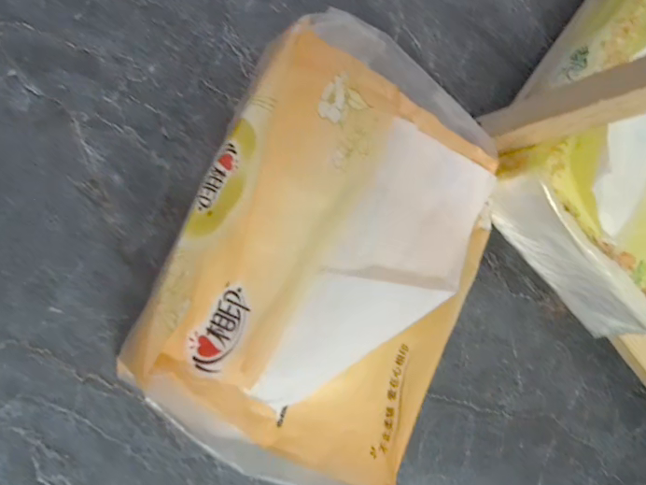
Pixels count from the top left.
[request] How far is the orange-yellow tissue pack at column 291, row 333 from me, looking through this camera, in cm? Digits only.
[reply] 21.0
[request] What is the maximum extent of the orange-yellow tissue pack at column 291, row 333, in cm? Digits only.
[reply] 14.7
